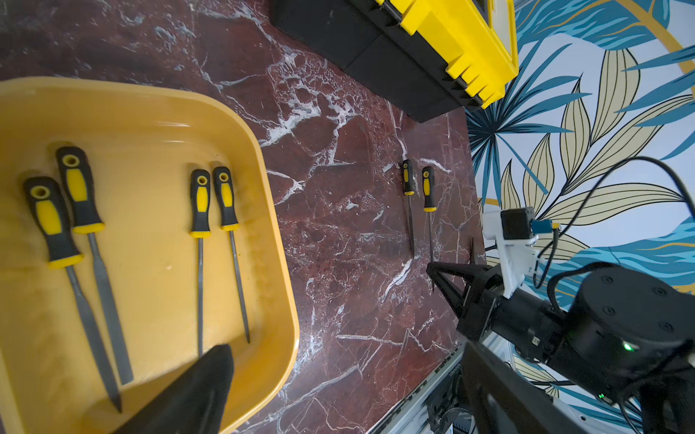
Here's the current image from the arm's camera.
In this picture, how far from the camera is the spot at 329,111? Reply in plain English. Relative to the camera, the spot at 329,111 sits at a depth of 36.3cm.
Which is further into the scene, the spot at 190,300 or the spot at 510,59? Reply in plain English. Between the spot at 190,300 and the spot at 510,59, the object deeper in the scene is the spot at 510,59.
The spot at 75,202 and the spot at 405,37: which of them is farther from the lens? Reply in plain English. Depth comparison of the spot at 75,202 and the spot at 405,37: the farther is the spot at 405,37.
